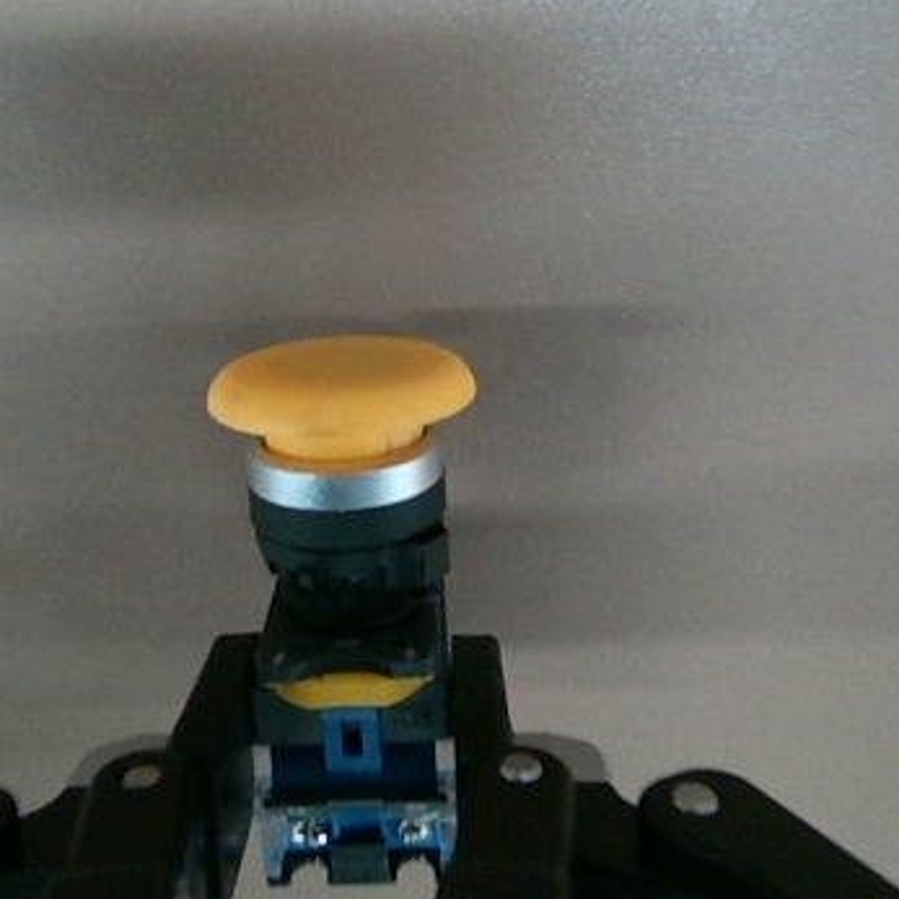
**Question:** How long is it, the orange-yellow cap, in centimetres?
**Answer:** Roughly 3.9 cm.

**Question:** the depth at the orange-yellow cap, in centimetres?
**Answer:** Roughly 14.4 cm.

